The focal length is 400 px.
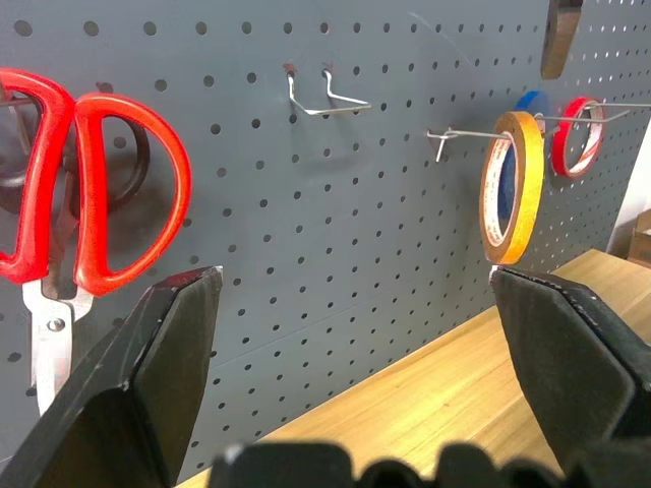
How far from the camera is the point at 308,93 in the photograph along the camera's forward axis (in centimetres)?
24.4

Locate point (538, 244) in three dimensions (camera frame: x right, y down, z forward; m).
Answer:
(0.261, -0.002, 0.486)

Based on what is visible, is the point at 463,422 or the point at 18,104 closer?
the point at 18,104

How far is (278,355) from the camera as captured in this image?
310 mm

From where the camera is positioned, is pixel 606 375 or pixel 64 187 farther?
pixel 64 187

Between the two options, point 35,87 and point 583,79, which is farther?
point 583,79

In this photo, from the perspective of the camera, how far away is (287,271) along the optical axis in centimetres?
28.4

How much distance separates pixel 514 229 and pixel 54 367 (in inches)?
10.39

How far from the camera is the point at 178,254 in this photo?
23.3 cm

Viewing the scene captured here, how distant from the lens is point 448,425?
321 mm

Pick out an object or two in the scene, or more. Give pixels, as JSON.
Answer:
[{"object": "yellow tape", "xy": [510, 187]}, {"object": "red tape ring", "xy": [577, 135]}, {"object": "blue tape ring", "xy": [529, 101]}]

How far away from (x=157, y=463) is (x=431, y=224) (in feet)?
1.043

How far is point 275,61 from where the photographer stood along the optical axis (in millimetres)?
226

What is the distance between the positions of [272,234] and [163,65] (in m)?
0.116

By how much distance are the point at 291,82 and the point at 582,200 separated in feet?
1.477

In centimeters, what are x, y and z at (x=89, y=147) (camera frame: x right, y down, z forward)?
(-8.9, -3.7, 15.0)

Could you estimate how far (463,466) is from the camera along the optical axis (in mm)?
48

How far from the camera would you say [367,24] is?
0.826 feet
